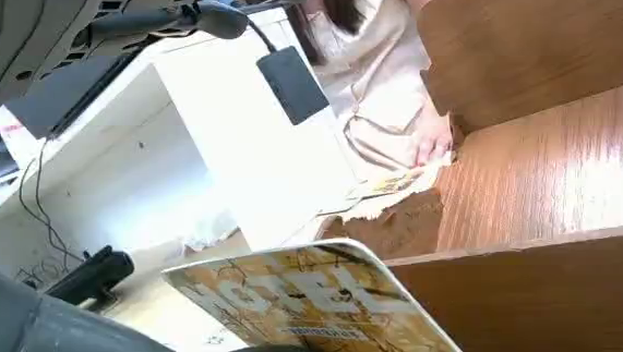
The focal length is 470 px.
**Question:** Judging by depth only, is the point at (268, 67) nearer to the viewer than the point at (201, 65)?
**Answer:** Yes

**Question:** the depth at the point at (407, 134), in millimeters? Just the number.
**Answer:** 736

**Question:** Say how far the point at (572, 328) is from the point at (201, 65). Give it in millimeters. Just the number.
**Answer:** 447

